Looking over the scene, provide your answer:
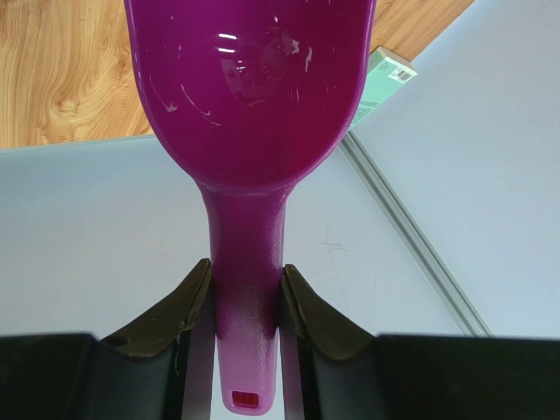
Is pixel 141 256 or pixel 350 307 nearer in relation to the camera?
pixel 141 256

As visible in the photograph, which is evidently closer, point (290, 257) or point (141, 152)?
point (141, 152)

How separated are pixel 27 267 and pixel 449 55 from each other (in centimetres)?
66.2

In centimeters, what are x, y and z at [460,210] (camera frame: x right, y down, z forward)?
(31.0, 0.1, 67.7)

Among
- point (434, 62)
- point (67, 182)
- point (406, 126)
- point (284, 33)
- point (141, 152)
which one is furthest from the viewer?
point (406, 126)

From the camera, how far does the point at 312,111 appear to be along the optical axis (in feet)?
0.315

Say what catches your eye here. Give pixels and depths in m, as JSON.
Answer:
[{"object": "purple scoop", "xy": [248, 88], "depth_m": 0.093}]

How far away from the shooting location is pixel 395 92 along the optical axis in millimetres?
693

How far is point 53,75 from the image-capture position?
10.91 inches

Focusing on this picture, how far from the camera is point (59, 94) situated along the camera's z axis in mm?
297

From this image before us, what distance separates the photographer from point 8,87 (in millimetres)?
264

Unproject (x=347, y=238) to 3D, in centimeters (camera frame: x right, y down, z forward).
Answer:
(11.2, 4.9, 65.0)

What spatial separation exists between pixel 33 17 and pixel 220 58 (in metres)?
0.220

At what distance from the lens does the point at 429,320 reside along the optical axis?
2.203ft

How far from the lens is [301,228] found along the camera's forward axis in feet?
1.958

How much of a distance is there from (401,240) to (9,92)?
2.159 feet

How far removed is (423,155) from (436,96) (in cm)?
10.2

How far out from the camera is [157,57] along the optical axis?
9.1cm
